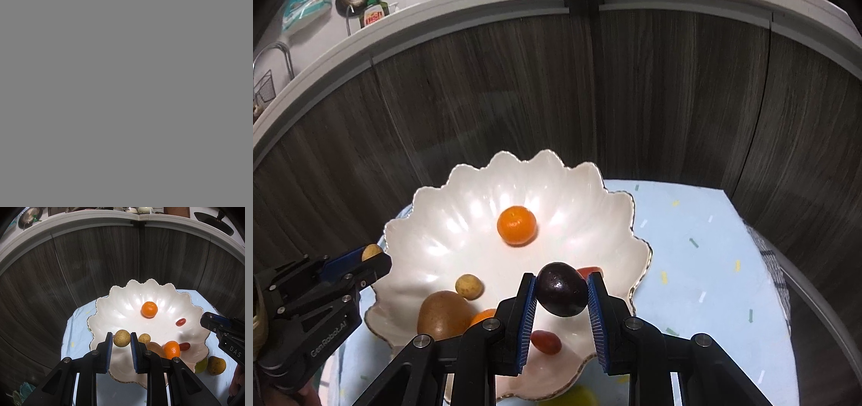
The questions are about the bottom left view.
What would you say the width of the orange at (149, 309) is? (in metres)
0.045 m wide.
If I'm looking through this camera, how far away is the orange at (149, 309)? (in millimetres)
Close to 235 mm.
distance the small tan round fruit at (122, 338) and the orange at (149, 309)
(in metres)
About 0.151 m apart.
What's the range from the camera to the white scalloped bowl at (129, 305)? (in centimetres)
I'd say 27.3 cm.
